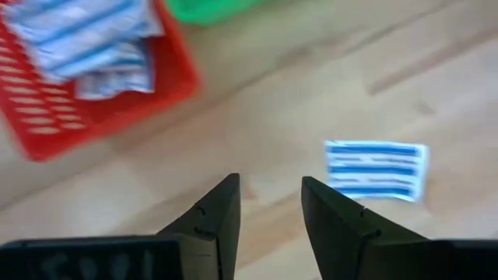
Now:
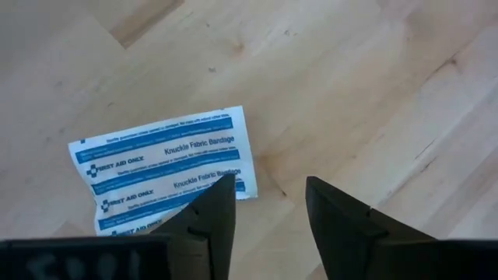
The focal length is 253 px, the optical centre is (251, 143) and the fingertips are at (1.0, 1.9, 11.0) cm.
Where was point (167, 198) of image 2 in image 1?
[365, 187]
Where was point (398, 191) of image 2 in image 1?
out of view
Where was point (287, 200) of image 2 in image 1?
[426, 211]
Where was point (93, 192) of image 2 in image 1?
[328, 170]
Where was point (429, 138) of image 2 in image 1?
out of view
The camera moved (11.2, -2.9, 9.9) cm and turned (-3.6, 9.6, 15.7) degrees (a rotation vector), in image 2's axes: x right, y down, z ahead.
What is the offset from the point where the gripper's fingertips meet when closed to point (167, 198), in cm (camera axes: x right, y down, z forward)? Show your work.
In image 1: (365, 187)
Lens distortion: small
Without the rotation = (365, 187) rotated by (3.6, -9.6, -15.7) degrees = (322, 144)
Disparity in x = 322 - 167 = 155 px
Pixels from centre = 322 - 251 = 71 px
Depth = (focal length * move right - pixels from centre * move ahead) / disparity = (253 * 11.2 - 71 * 9.9) / 155 = (2833.6 - 702.9) / 155 = 2130.7 / 155 = 13.7 cm
Right of the camera = (x - centre x) * depth / focal length = (167 - 251) * 13.7 / 253 = -4.5 cm
Down from the camera = (y - centre y) * depth / focal length = (198 - 143) * 13.7 / 253 = 3.0 cm
From the fingertips = (right, down, depth) - fingertips = (-4.5, 3.0, 13.7) - (1.0, 1.9, 11.0) = (-5.5, 1.1, 2.7) cm
Between the fingers? no
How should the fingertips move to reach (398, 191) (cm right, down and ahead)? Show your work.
In image 1: out of view, so can't triangulate
Depth by eye ~ 18.0 cm
Right of the camera ~ 10.6 cm
Down from the camera ~ 3.5 cm
From the fingertips = (right, down, depth) - fingertips = (10.6, 3.5, 18.0) - (1.0, 1.9, 11.0) = (9.6, 1.6, 7.0) cm
Between the fingers? no
